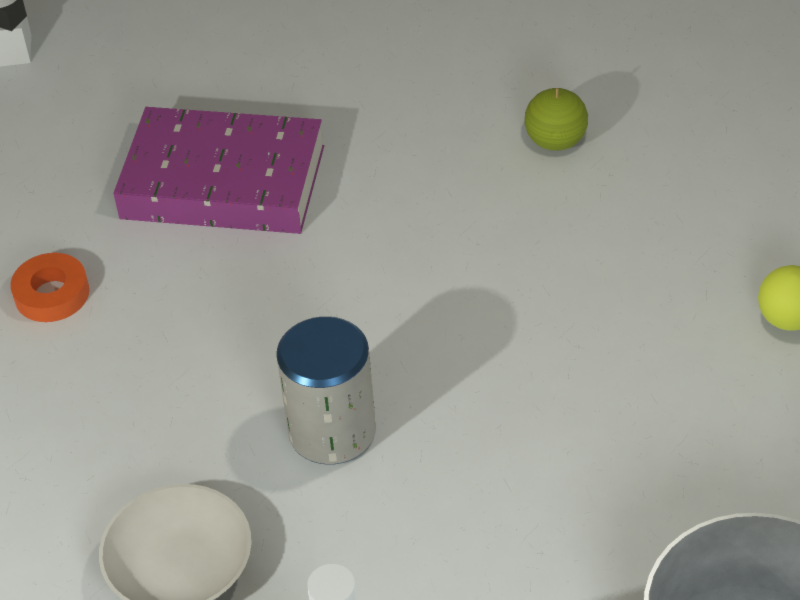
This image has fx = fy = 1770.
What's the distance between the can seen at <327, 389> and the book seen at <220, 170>? Answer in meters. Answer in a sentence.
The 3D distance between the can seen at <327, 389> and the book seen at <220, 170> comes to 0.35 m.
Pixel <47, 259> is how far from the camera? Answer in meters. Answer in a sentence.
In this image, the depth of pixel <47, 259> is roughly 1.61 m.
Guess how far the book seen at <220, 170> is from the lens. Answer in meters. Answer in a sentence.
Relative to the camera, the book seen at <220, 170> sits at a depth of 1.66 m.
Give the depth of the bowl seen at <175, 545> relative to the camera. Answer in meters. Answer in a sentence.
The distance between the lens and the bowl seen at <175, 545> is 1.42 m.
